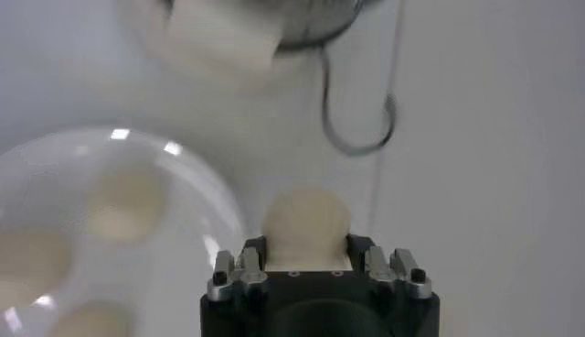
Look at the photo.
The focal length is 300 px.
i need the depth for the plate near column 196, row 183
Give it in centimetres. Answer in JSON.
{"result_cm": 38.7}
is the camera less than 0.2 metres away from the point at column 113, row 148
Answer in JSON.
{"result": false}
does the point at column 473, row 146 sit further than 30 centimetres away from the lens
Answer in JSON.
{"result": true}
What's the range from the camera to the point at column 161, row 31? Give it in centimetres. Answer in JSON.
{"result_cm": 39.9}
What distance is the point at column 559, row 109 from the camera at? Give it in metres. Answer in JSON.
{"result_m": 0.836}
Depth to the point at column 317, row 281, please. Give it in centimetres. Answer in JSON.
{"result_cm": 15.5}
